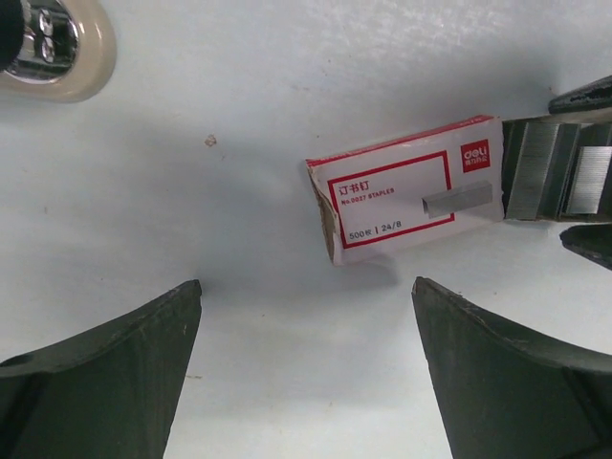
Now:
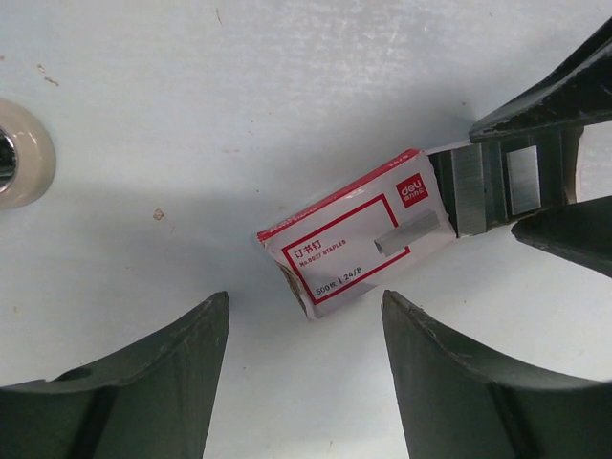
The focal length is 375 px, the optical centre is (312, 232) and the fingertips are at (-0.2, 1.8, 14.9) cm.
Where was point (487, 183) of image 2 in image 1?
[550, 171]
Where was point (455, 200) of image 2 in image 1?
[514, 178]
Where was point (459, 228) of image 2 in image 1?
[509, 209]
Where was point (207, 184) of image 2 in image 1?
[269, 118]
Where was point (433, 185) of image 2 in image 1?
[498, 157]
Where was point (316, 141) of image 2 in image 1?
[390, 96]
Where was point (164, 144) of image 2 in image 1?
[233, 67]
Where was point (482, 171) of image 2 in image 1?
[550, 156]
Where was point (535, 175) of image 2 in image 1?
[602, 178]
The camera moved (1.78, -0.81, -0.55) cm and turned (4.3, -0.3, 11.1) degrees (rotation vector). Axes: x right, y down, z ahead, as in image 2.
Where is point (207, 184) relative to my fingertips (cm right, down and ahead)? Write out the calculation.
In image 1: (269, 118)
Lens distortion: small
Without the rotation = (269, 118) rotated by (-4.3, 0.3, -11.1) degrees = (254, 158)
Parallax in x = 254 - 207 = 47 px
Pixels from centre = 254 - 312 = -58 px
Depth = (focal length * move right - pixels from centre * move ahead) / parallax = (375 * 1.78 - (-58) * (-0.55)) / 47 = (667.5 - 31.9) / 47 = 635.6 / 47 = 13.5 cm
Right of the camera = (x - centre x) * depth / focal length = (207 - 312) * 13.5 / 375 = -3.8 cm
Down from the camera = (y - centre y) * depth / focal length = (184 - 232) * 13.5 / 375 = -1.7 cm
From the fingertips = (right, down, depth) - fingertips = (-3.8, -1.7, 13.5) - (-0.2, 1.8, 14.9) = (-3.6, -3.5, -1.4) cm
If I closed now, would that point be between the fingertips? no
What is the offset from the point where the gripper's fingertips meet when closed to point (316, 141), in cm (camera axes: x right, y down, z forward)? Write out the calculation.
In image 1: (390, 96)
Lens distortion: small
Without the rotation = (390, 96) rotated by (-4.3, 0.3, -11.1) degrees = (366, 115)
Parallax in x = 366 - 316 = 50 px
Pixels from centre = 366 - 312 = 54 px
Depth = (focal length * move right - pixels from centre * move ahead) / parallax = (375 * 1.78 - 54 * (-0.55)) / 50 = (667.5 - (-29.7)) / 50 = 697.2 / 50 = 13.9 cm
Right of the camera = (x - centre x) * depth / focal length = (316 - 312) * 13.9 / 375 = 0.1 cm
Down from the camera = (y - centre y) * depth / focal length = (141 - 232) * 13.9 / 375 = -3.4 cm
From the fingertips = (right, down, depth) - fingertips = (0.1, -3.4, 13.9) - (-0.2, 1.8, 14.9) = (0.3, -5.2, -1.0) cm
If I closed now, would that point be between the fingertips? no
